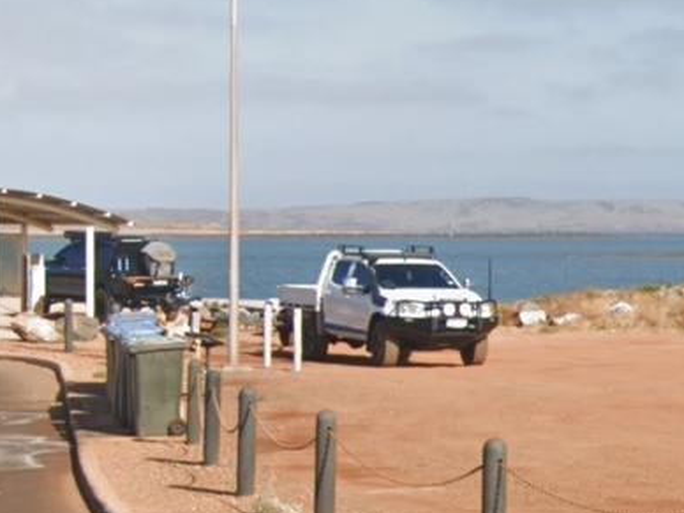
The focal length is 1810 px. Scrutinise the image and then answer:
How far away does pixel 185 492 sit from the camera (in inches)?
585

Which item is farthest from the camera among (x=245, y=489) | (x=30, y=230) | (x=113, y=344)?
(x=30, y=230)

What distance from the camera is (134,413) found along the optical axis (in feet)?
63.0

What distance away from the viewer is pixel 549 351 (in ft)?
114

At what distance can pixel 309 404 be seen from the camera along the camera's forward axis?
2302 centimetres

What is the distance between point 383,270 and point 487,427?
427 inches

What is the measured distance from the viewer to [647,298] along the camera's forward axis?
52474mm

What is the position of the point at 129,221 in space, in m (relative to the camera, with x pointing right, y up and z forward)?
(-5.06, 0.84, 43.03)

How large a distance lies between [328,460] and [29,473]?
5.26m

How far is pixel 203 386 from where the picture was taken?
18.5m

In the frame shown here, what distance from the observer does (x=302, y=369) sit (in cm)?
2896

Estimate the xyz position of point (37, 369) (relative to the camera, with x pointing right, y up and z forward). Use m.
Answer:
(-5.26, -1.95, 31.19)

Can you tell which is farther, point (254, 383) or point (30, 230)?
point (30, 230)

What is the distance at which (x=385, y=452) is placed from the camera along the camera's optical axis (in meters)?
18.5

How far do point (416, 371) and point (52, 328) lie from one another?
1111 cm

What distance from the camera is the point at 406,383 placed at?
85.2 feet

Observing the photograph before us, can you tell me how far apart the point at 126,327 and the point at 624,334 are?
22.1 meters

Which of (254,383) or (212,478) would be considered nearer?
(212,478)

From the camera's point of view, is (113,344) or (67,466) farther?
(113,344)

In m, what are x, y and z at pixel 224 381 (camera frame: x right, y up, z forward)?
(-1.68, -1.79, 25.81)

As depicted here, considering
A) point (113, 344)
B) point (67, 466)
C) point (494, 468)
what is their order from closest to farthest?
point (494, 468)
point (67, 466)
point (113, 344)

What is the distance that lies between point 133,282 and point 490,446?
3199cm

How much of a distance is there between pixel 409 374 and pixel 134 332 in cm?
794
